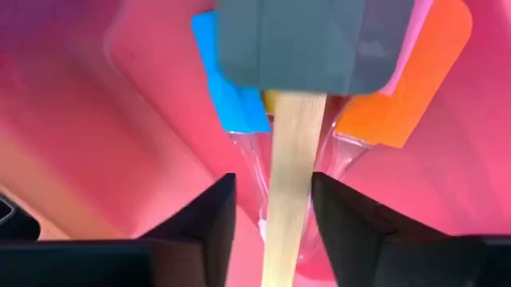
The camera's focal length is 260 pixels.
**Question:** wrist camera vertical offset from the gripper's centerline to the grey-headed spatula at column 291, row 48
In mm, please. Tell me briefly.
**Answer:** Nudge it 54 mm up.

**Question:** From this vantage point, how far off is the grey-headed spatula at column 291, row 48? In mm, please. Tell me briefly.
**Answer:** 80 mm.

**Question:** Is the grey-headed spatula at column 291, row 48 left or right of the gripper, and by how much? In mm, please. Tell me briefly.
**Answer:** About 1 mm to the right.

